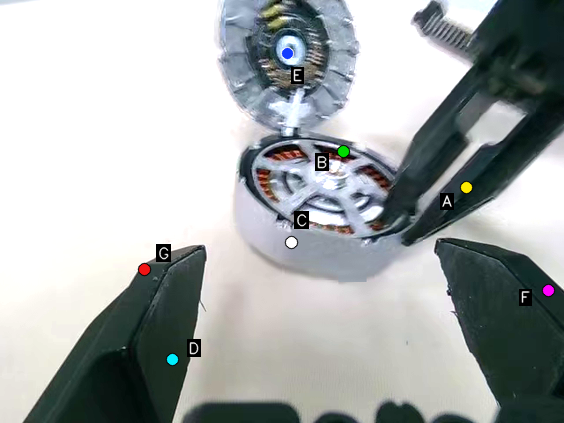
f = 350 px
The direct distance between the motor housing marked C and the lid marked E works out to four inches.
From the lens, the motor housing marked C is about six inches away.
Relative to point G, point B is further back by four inches.
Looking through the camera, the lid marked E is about seven inches away.
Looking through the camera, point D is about three inches away.
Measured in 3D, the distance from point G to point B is five inches.
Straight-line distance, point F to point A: three inches.
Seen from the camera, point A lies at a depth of five inches.
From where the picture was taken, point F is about three inches away.
